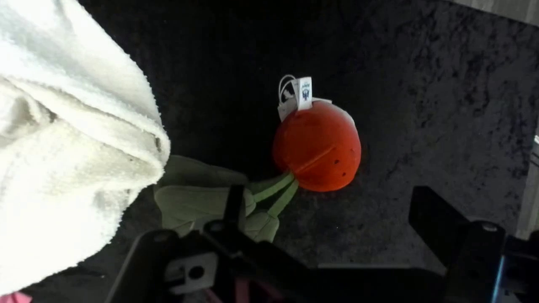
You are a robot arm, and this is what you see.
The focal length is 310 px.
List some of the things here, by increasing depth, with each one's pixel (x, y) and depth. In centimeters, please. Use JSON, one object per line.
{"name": "white towel", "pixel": [82, 133], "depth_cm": 21.2}
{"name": "red plush radish toy", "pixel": [316, 140], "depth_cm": 24.5}

